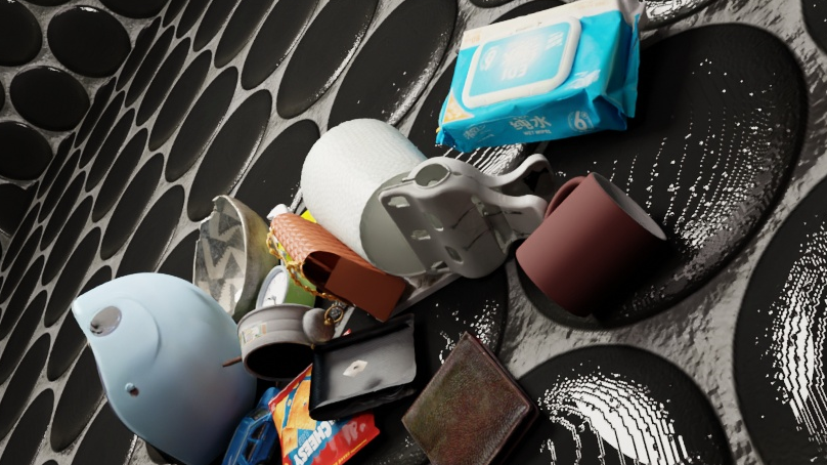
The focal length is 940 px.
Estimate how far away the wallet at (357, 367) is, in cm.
89.7
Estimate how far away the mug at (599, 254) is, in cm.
71.4
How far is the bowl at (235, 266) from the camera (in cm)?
123.4
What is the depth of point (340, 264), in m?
0.959
